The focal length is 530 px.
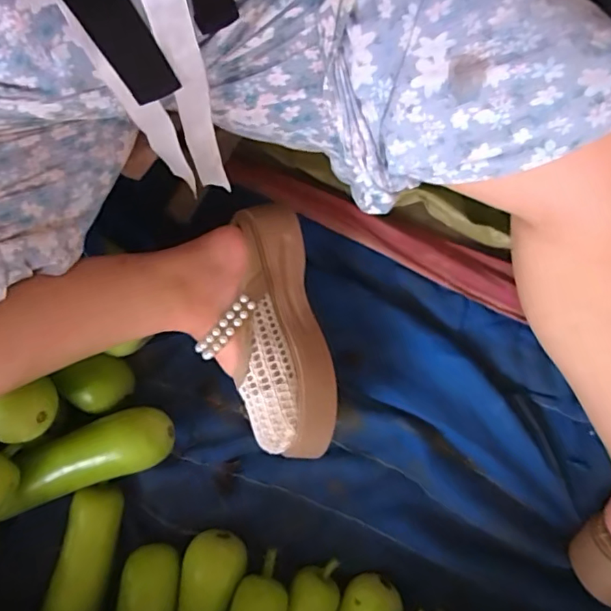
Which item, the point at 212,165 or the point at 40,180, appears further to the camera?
the point at 212,165

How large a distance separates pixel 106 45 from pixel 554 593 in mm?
620

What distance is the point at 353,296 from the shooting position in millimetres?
603

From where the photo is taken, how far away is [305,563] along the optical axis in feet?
1.821

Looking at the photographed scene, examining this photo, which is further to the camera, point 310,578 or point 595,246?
point 310,578

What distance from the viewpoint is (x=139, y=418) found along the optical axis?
1.707 feet

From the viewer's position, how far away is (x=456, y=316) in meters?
0.586

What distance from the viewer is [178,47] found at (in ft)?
1.092

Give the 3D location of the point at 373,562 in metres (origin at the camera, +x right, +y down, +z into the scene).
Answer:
(0.070, 0.263, 0.553)

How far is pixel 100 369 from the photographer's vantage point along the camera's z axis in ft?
1.793

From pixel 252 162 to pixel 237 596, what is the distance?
45.7 centimetres

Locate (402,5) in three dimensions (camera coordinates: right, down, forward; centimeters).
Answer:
(6.3, -19.5, 33.5)

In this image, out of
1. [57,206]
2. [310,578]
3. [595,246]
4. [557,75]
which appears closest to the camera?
[557,75]

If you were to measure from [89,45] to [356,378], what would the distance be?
40.5 cm

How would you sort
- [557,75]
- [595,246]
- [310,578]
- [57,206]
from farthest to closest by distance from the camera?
[310,578], [57,206], [595,246], [557,75]

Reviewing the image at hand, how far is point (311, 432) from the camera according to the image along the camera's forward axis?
495mm

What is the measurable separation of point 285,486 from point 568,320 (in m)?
0.333

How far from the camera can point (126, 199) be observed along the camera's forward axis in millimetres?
566

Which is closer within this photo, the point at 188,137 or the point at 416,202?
the point at 188,137

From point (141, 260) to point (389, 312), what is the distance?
27.3cm

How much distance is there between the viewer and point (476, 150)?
0.354 m

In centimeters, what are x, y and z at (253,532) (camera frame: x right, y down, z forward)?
(-5.3, 23.5, 56.0)

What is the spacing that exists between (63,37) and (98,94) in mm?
40
